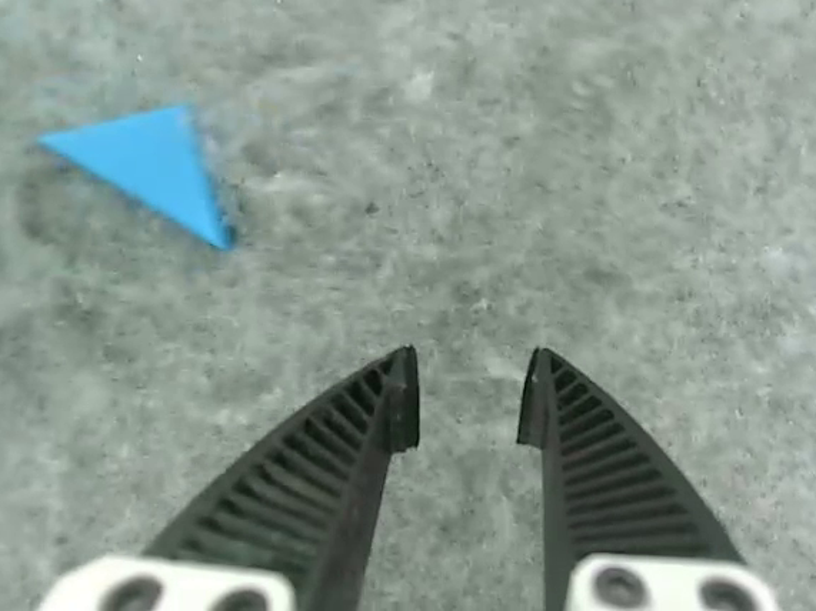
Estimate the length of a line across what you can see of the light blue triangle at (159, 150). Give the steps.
Actual size ≈ 2.3 cm
Opposite edges: (132, 195), (185, 107)
Apparent size = √((185 − 132)² + (195 − 107)²) = 103 px
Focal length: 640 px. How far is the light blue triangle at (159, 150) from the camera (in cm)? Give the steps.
Depth = focal length × actual size / apparent size = 640 × 2.3 / 103 = 14.3 cm
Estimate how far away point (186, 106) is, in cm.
15.6
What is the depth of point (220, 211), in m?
0.152
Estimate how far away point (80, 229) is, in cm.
14.9
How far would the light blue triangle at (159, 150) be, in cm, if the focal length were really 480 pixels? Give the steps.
Depth = focal length × actual size / apparent size = 480 × 2.3 / 103 = 10.7 cm
